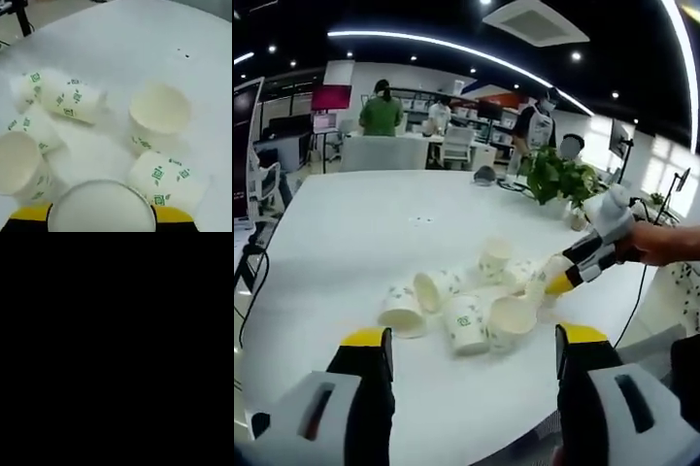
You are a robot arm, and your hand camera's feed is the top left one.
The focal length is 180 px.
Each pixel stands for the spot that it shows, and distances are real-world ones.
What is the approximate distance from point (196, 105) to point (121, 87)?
0.149m

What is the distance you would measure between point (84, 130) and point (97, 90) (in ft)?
0.219

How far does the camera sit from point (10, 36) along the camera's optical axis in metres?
2.220

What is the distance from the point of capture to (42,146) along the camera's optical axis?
20.7cm

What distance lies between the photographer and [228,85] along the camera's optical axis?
349 mm

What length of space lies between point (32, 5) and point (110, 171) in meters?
4.962

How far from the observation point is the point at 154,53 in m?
0.421

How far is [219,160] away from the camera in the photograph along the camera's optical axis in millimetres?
236

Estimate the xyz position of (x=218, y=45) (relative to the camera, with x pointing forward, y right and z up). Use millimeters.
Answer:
(482, 348, 234)

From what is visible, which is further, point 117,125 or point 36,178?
point 117,125

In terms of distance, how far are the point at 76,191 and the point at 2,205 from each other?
0.194m

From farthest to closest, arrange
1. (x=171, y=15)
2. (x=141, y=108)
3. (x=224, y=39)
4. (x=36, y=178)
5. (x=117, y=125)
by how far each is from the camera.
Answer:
(x=171, y=15), (x=224, y=39), (x=117, y=125), (x=141, y=108), (x=36, y=178)

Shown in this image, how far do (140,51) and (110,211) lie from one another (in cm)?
41.2

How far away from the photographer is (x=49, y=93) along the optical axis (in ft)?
0.813

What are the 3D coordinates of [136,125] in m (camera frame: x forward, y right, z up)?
(0.194, 0.022, -0.010)

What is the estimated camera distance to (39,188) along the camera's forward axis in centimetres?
16.5

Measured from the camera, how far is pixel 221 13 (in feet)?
2.284

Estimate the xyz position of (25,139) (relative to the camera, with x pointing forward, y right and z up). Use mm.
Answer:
(165, -94, -24)

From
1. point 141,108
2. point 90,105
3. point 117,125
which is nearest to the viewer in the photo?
point 141,108

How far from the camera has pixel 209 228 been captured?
0.172m

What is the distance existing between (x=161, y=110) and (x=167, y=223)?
0.441 ft

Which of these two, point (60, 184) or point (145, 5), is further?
point (145, 5)

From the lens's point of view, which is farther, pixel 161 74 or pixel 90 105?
pixel 161 74
